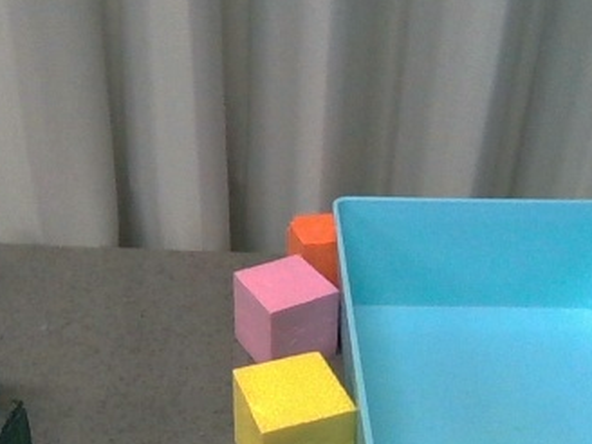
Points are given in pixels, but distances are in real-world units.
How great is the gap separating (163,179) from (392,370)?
0.291 metres

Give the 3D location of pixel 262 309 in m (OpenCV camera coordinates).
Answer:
(-0.024, 0.062, 0.507)

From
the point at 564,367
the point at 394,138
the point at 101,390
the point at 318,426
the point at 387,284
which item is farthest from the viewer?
the point at 394,138

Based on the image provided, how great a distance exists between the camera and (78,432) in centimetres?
47.5

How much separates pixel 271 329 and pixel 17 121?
0.324 m

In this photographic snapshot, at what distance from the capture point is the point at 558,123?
700 mm

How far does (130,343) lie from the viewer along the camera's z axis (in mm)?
565

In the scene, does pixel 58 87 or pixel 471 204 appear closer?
pixel 471 204

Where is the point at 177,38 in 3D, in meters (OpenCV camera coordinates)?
(-0.101, -0.155, 0.615)

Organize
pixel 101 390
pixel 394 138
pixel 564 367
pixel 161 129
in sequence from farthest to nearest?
1. pixel 394 138
2. pixel 161 129
3. pixel 564 367
4. pixel 101 390

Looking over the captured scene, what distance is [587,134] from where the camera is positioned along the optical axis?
67.2 centimetres

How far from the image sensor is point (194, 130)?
65.4 cm

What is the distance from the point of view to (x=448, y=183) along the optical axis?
695 millimetres

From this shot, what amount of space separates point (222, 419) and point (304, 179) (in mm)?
282

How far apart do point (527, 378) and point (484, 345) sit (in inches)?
1.80

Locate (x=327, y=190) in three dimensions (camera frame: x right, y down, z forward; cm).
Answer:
(2.9, -3.0, 69.9)

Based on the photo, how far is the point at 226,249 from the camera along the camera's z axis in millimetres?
729

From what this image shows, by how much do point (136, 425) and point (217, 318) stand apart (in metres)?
0.137

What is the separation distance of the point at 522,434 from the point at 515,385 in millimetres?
52

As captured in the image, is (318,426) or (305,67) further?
(305,67)

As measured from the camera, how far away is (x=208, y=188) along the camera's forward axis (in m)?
0.685

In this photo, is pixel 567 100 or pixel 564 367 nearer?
pixel 564 367

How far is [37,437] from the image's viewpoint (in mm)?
470
